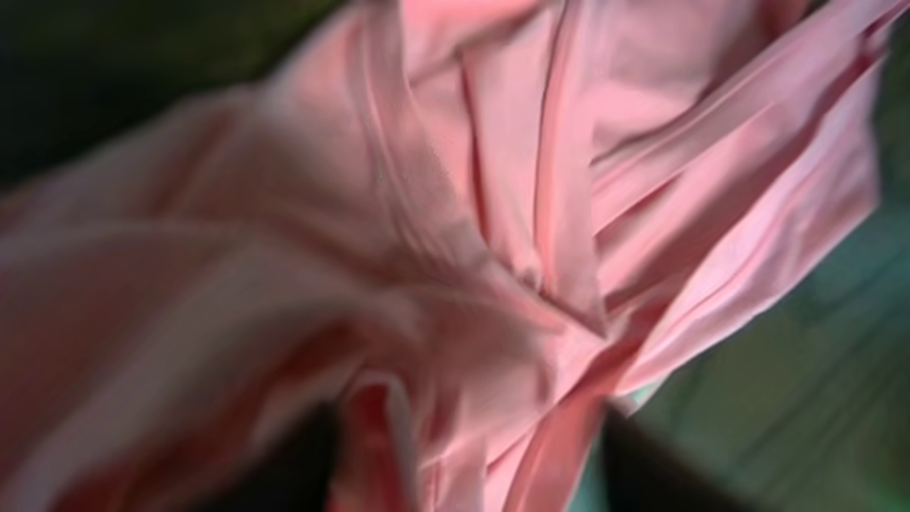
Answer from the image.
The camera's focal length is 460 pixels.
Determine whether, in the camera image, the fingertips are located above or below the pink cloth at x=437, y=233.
Below.
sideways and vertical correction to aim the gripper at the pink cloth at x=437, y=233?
0.007 m to the left and 0.010 m up.
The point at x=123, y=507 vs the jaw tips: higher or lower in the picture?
Lower.
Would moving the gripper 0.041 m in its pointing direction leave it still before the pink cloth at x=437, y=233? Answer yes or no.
yes
